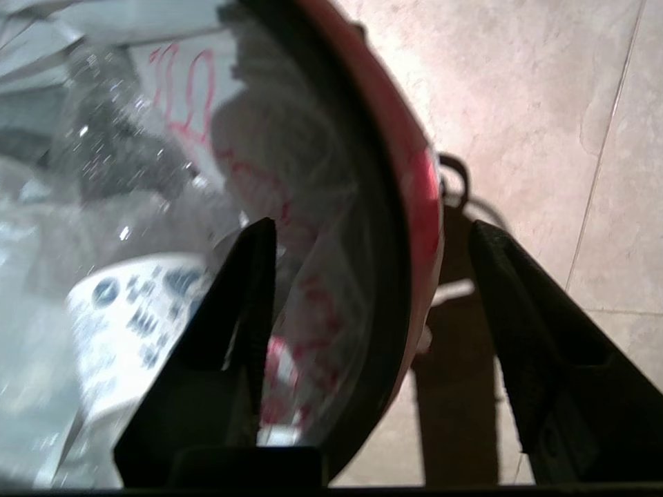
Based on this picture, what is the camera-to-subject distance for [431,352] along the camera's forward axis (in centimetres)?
47.9

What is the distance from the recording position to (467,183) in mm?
414

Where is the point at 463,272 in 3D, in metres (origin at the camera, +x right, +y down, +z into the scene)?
(0.134, 0.024, 0.446)

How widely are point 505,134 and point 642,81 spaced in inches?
4.89

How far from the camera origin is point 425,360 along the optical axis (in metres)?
0.483

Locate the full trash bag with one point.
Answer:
[310, 303]

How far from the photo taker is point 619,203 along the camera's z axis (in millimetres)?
417

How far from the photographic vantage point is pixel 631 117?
38.9 cm

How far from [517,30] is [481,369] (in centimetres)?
33.9

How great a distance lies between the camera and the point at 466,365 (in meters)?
0.483

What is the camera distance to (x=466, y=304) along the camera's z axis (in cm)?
45.7

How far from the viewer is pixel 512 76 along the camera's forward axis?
14.96 inches

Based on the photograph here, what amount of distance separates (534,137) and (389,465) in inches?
15.98

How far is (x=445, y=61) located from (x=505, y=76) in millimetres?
55

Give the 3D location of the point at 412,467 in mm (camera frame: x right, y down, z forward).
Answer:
(99, 266, 533)

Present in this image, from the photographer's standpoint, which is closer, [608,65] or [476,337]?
[608,65]

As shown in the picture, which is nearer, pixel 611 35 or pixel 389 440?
pixel 611 35
